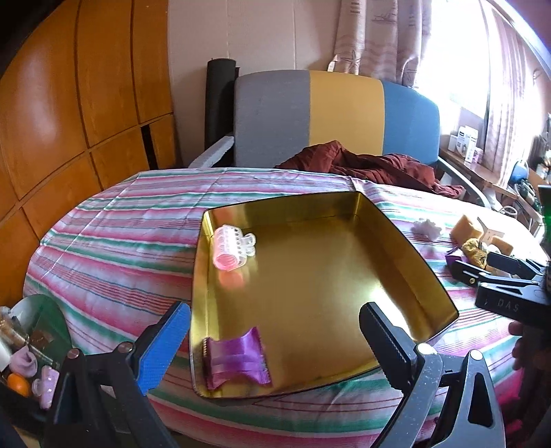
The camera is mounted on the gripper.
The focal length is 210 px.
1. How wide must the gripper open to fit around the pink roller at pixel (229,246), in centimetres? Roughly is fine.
The pink roller at pixel (229,246): about 6 centimetres.
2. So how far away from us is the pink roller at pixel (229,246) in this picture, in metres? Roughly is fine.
About 0.28 metres.
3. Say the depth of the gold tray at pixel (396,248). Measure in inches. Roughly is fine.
Maybe 11 inches.
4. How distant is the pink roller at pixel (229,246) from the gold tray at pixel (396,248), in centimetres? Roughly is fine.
Straight line: 24 centimetres.
